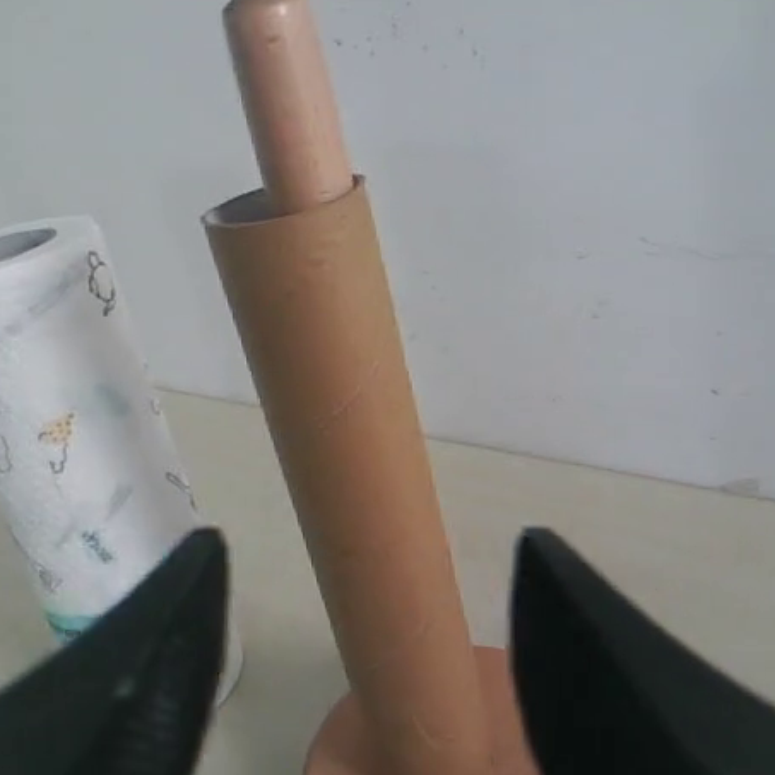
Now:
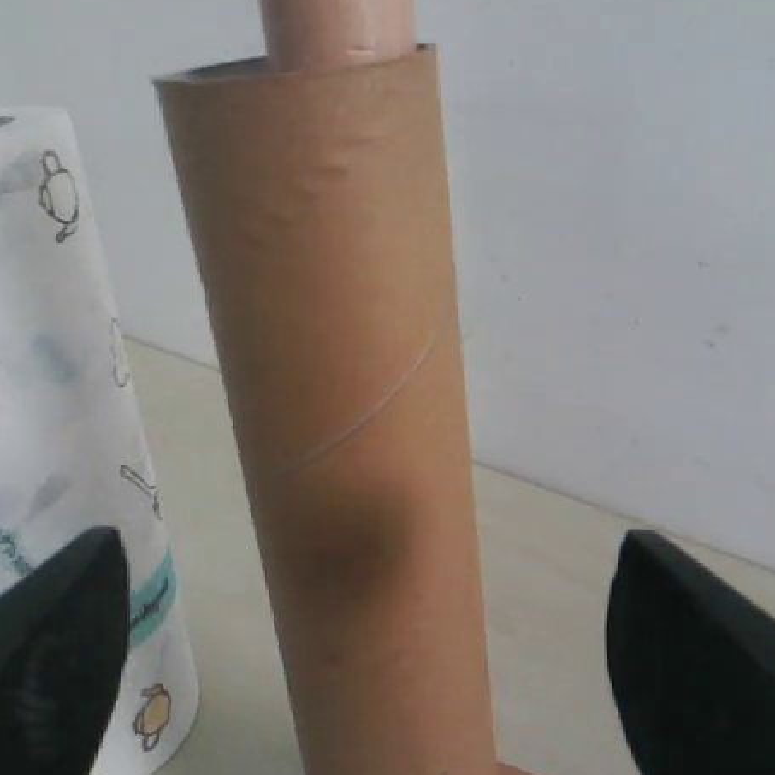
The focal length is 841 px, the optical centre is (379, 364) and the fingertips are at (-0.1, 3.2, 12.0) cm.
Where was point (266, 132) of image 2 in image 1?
[276, 248]
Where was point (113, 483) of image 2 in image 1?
[162, 486]
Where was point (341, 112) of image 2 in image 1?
[317, 230]
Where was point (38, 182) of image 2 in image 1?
[87, 275]
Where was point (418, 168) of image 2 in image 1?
[363, 252]
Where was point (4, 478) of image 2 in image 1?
[85, 492]
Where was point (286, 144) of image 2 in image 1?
[289, 252]
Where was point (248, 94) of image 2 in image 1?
[264, 231]
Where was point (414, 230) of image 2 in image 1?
[365, 286]
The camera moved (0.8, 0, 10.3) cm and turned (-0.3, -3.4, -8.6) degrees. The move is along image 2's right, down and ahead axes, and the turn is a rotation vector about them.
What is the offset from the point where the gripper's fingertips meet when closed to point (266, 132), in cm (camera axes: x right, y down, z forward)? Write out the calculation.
Same point in image 1: (276, 248)
Lens distortion: small
Without the rotation = (276, 248) rotated by (0.3, 3.4, 8.6) degrees = (345, 234)
Disparity in y = 234 - 132 = 102 px
Pixels from centre = 234 - 364 = -130 px
Depth = (focal length * move down - pixels from centre * move ahead) / disparity = (841 * 0 - (-130) * 10.3) / 102 = (0 - (-1339)) / 102 = 1339 / 102 = 13.1 cm
Right of the camera = (x - centre x) * depth / focal length = (266 - 379) * 13.1 / 841 = -1.8 cm
Down from the camera = (y - centre y) * depth / focal length = (132 - 364) * 13.1 / 841 = -3.6 cm
Offset = (right, down, depth) - fingertips = (-1.8, -3.6, 13.1) - (-0.1, 3.2, 12.0) = (-1.7, -6.8, 1.1) cm
Between the fingers? no
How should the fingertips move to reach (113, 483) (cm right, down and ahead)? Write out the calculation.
Same point in image 1: (162, 486)
Lens distortion: small
Without the rotation = (162, 486) rotated by (0.3, 3.4, 8.6) degrees = (199, 450)
Disparity in x = 199 - 113 = 86 px
Pixels from centre = 199 - 379 = -180 px
Depth = (focal length * move right - pixels from centre * move ahead) / disparity = (841 * 0.8 - (-180) * 10.3) / 86 = (672.8 - (-1854)) / 86 = 2526.8 / 86 = 29.4 cm
Right of the camera = (x - centre x) * depth / focal length = (113 - 379) * 29.4 / 841 = -9.3 cm
Down from the camera = (y - centre y) * depth / focal length = (483 - 364) * 29.4 / 841 = 4.2 cm
Offset = (right, down, depth) - fingertips = (-9.3, 4.2, 29.4) - (-0.1, 3.2, 12.0) = (-9.2, 1.0, 17.4) cm
Between the fingers? no
